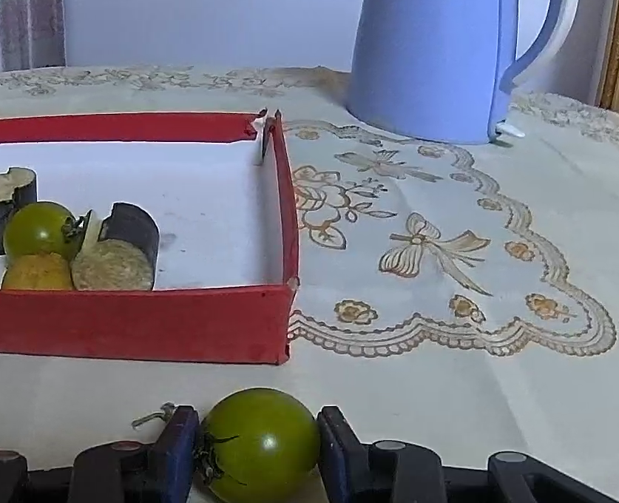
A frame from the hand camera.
Query: What is the true 3D distance from the tabletop at (x=521, y=387) to the green tomato at (x=260, y=447)?
A. 12.8 cm B. 2.2 cm C. 3.9 cm D. 7.1 cm
Result: A.
Query: What's the spatial distance between the spot at (x=556, y=484) and the blue kettle at (x=455, y=18)?
A. 137.1 cm B. 42.9 cm C. 24.0 cm D. 76.6 cm
Result: B.
Query: Tell me how far into the scene the tabletop at (x=521, y=387) sits, measured from the camera.
A. 10.4 cm B. 20.5 cm
Result: B.
Query: Length of the straight line joining the spot at (x=91, y=200) and the spot at (x=220, y=425)?
A. 21.4 cm B. 34.6 cm
Result: A.
Query: how far away is the green tomato at (x=260, y=447) from the camera in this shot
A. 12.1 cm B. 17.1 cm
Result: A.
